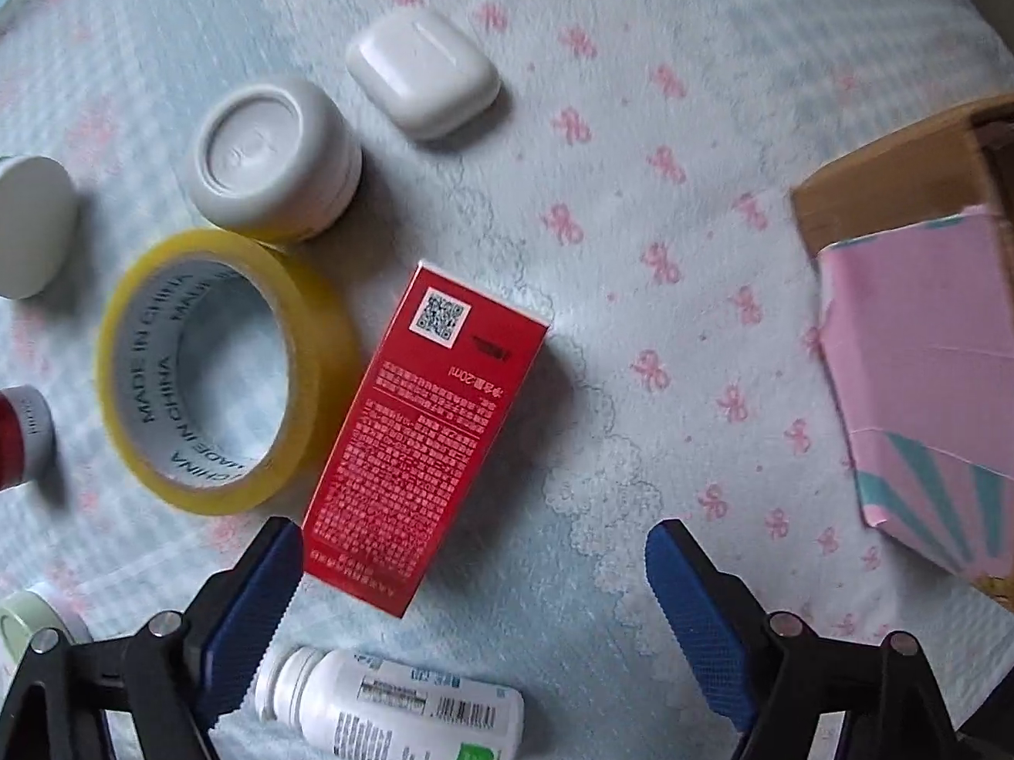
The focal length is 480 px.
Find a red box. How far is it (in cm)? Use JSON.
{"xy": [429, 431], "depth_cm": 13.3}
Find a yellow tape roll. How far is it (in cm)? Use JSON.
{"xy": [221, 373], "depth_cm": 17.3}
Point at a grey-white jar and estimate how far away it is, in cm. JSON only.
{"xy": [275, 157], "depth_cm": 11.9}
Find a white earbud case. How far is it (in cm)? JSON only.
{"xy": [423, 72], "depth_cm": 13.9}
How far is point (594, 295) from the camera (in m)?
0.16
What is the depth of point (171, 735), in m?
0.04
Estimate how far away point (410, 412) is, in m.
0.13
